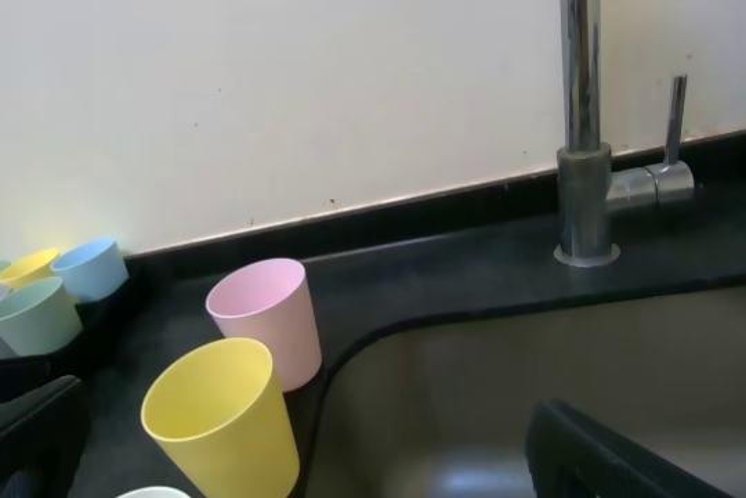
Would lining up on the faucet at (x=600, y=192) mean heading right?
yes
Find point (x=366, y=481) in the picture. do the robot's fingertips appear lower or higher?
higher
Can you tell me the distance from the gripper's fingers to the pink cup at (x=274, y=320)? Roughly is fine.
21 centimeters
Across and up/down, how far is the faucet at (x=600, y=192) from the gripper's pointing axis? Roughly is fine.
right 23 centimeters, down 5 centimeters
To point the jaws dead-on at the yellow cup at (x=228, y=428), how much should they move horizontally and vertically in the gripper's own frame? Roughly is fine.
left 4 centimeters, down 10 centimeters
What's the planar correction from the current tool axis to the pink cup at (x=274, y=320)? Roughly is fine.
left 3 centimeters, down 11 centimeters
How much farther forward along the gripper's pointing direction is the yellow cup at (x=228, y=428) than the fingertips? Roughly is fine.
8 centimeters
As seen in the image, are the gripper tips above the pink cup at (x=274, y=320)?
no
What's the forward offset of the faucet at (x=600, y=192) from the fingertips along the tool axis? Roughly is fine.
27 centimeters
